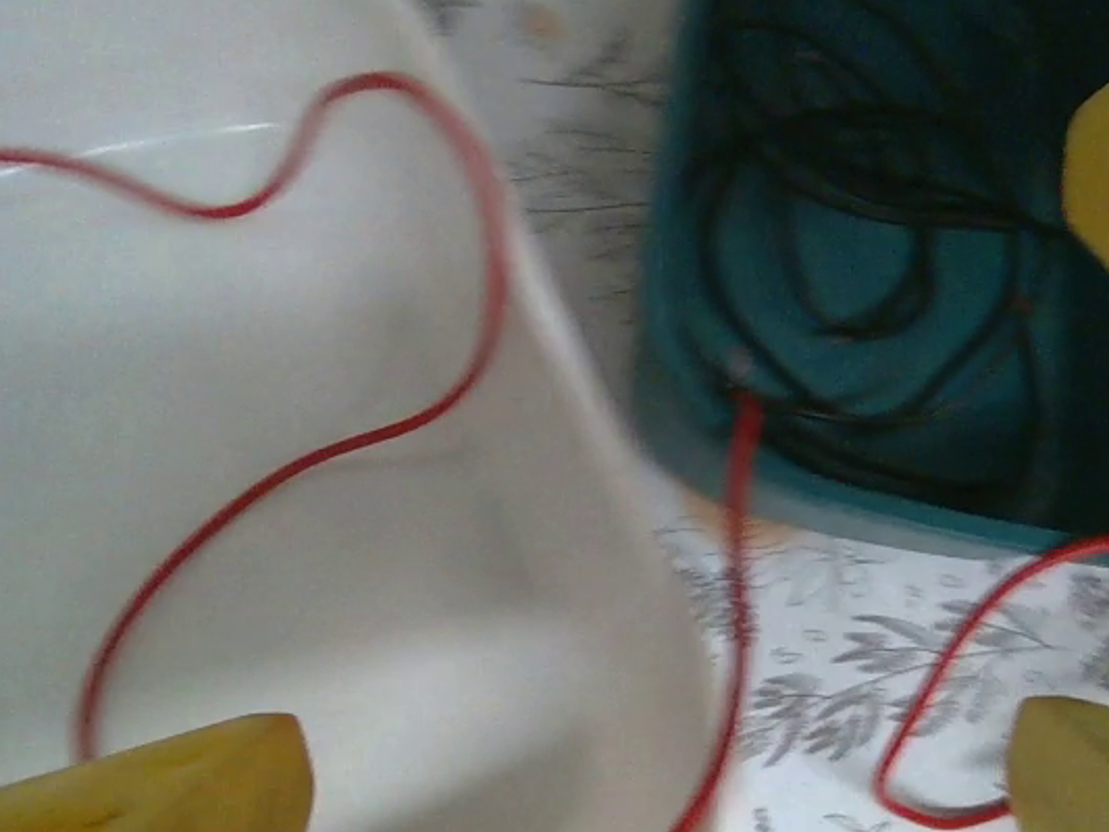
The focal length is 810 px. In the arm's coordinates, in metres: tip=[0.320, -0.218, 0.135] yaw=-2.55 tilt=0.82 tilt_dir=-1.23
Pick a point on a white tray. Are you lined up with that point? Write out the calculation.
White tray: pixel (460, 606)
Spot straight below the gripper: (537, 739)
Offset right in the image ≈ -0.020 m
Offset up in the image ≈ 0.033 m
Image right, in the arm's axes = (cos(yaw), sin(yaw)) = (cos(-2.55), sin(-2.55)) = (-0.830, -0.558)
Image up, in the arm's axes = (-sin(yaw), cos(yaw)) = (0.558, -0.830)
Move = offset right × image right + offset up × image up = -0.020 × (-0.830, -0.558) + 0.033 × (0.558, -0.830) = (0.035, -0.016) m
New position = tip + move = (0.320, -0.218) + (0.035, -0.016) = (0.355, -0.234) m
Distance to move = √(0.035² + (-0.016)²) = 0.038 m
Lined up (within 0.02 m)? 0.038 ≥ 0.02, so no
